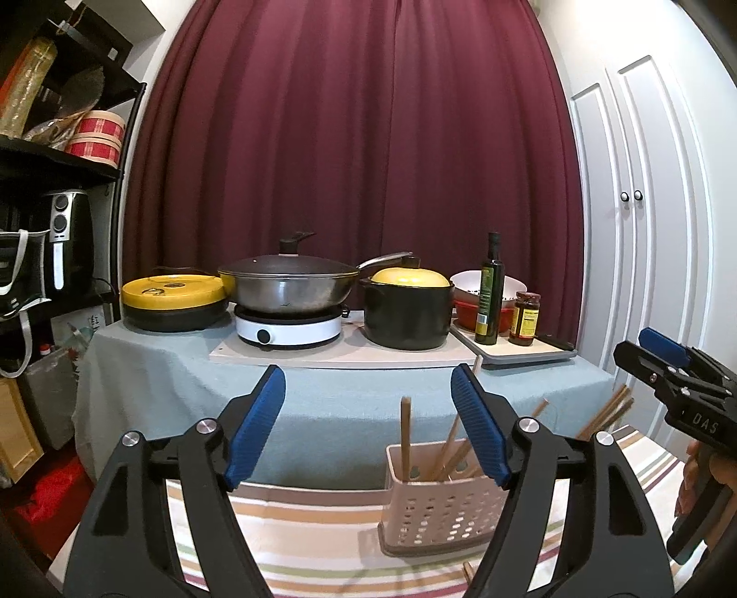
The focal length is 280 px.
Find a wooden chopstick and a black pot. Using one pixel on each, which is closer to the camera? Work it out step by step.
Wooden chopstick: at (405, 414), depth ≈ 17.2 cm
Black pot: at (408, 318), depth ≈ 60.9 cm
Depths: 17.2 < 60.9
Closer: wooden chopstick
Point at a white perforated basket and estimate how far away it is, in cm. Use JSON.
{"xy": [426, 518], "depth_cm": 21.6}
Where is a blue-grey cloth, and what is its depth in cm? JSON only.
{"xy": [149, 382], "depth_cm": 42.0}
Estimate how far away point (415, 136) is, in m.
0.87
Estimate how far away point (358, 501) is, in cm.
32.4
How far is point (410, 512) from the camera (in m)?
0.21
